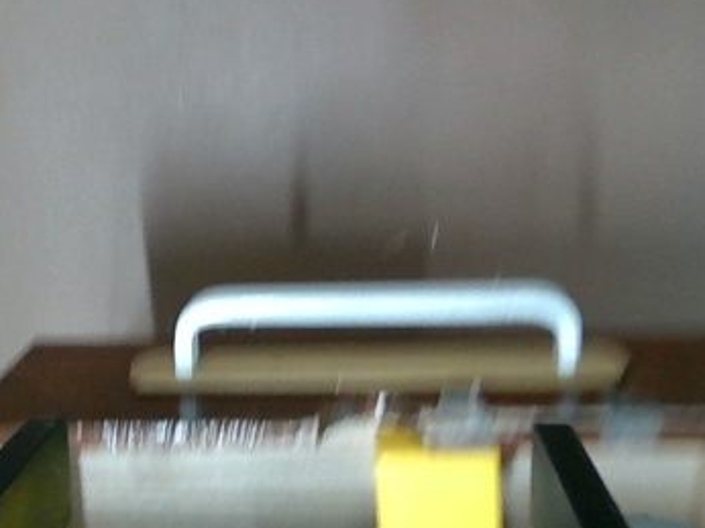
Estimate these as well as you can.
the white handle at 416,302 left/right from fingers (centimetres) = 3.4 to the right
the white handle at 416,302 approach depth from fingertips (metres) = 0.140
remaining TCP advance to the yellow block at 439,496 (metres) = 0.177
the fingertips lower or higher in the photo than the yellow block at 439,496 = higher
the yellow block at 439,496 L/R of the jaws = right
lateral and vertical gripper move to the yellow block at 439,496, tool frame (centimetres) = 4.8 to the right, 11.5 down
